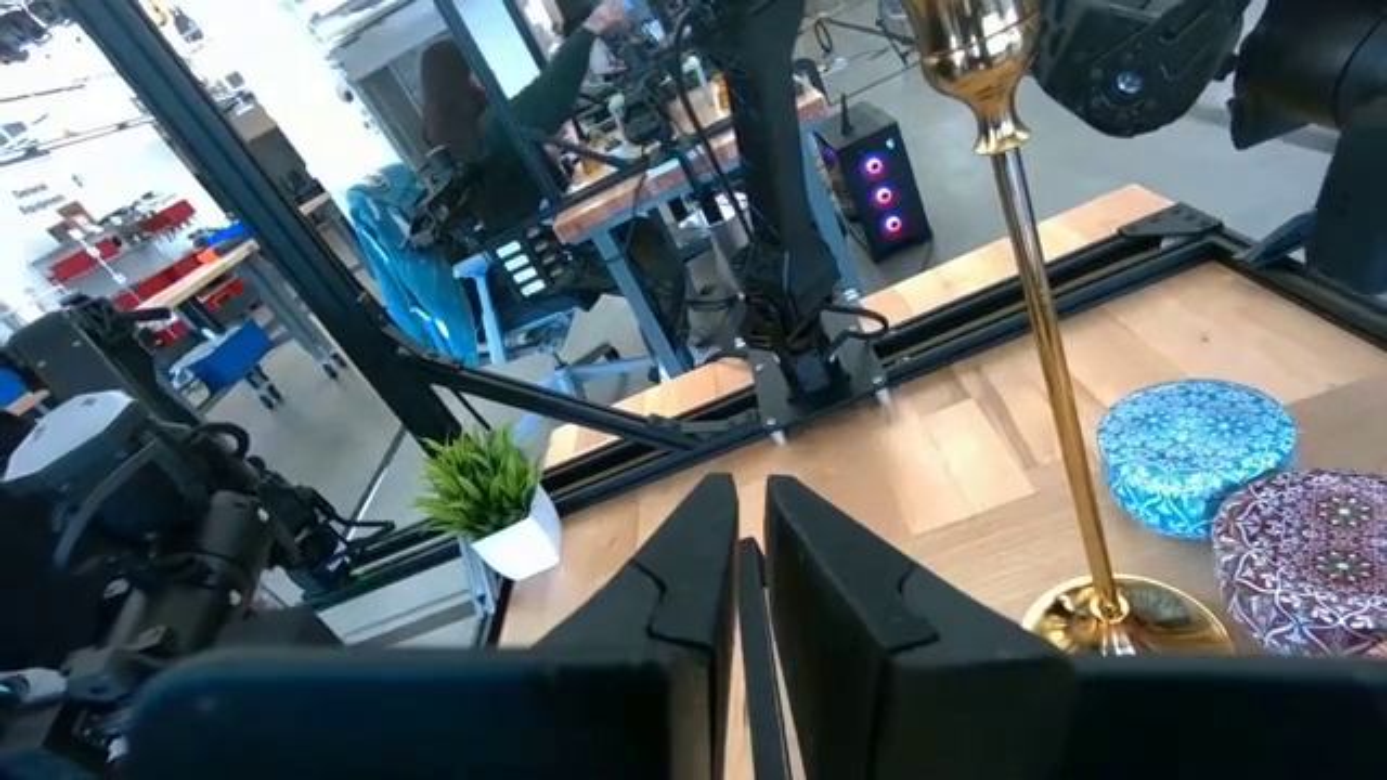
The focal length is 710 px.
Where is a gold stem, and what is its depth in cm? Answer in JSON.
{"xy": [1041, 323], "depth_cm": 17.9}
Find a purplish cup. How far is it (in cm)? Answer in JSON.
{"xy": [1299, 551], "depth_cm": 21.3}
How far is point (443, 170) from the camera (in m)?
2.014
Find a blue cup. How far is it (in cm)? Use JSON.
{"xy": [1182, 456], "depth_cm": 25.7}
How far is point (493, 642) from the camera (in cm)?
64.0
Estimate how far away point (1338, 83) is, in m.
0.289
